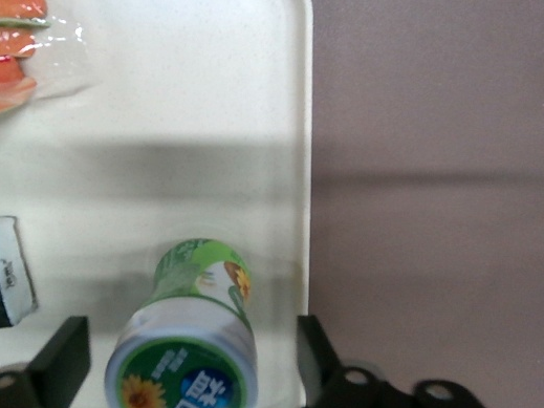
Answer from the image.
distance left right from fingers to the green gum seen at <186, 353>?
left 0.2 centimeters
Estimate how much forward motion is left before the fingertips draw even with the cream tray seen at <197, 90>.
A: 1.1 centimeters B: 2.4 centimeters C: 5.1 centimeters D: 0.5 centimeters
C
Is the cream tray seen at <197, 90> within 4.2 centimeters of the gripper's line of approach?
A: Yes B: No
B
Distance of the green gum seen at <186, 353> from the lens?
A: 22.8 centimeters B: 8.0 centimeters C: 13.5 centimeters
C
